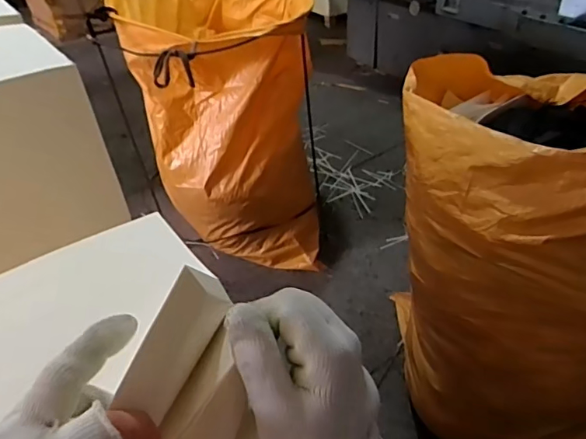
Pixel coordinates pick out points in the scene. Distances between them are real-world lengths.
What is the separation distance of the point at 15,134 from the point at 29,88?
6.1cm

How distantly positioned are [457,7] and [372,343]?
1698 millimetres

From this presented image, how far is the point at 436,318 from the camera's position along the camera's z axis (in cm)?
129.6

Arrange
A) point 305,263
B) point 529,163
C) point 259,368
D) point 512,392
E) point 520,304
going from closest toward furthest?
point 259,368 → point 529,163 → point 520,304 → point 512,392 → point 305,263

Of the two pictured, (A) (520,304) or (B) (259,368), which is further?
(A) (520,304)

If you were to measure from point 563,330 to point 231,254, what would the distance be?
4.381 ft

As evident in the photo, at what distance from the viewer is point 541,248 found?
1011 mm

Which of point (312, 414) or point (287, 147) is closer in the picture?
point (312, 414)

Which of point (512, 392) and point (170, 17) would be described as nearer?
point (512, 392)

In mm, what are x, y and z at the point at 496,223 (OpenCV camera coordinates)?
(436, 9, 1035)

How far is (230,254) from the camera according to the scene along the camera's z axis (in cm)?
212.5

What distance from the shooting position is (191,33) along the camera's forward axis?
7.217 feet

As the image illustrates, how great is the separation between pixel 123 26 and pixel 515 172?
57.78 inches

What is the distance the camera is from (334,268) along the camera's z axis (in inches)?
86.32

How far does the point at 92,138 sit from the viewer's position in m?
0.734

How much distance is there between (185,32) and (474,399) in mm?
1845

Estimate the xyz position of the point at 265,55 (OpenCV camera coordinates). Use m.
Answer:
(-0.091, -0.561, 1.733)

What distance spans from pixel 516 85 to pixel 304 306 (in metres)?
1.429

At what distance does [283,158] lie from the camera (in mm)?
1957

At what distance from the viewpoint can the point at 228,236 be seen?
6.693 feet

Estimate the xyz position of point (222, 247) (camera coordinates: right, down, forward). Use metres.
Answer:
(-0.293, 0.121, 2.100)

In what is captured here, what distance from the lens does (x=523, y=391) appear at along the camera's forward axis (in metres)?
1.292

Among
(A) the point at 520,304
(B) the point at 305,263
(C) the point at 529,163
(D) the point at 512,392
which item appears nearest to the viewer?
(C) the point at 529,163
